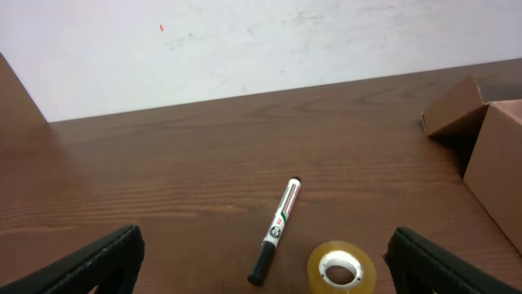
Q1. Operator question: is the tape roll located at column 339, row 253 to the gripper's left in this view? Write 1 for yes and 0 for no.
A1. 0

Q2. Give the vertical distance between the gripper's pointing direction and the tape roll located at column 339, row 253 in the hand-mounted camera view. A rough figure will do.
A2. Moving 4 inches down aligns it.

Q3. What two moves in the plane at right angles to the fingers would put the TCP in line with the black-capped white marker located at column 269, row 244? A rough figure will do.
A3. Approximately 0 inches to the right and 5 inches down.

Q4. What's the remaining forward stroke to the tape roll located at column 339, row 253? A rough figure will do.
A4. That'd be 4 inches.

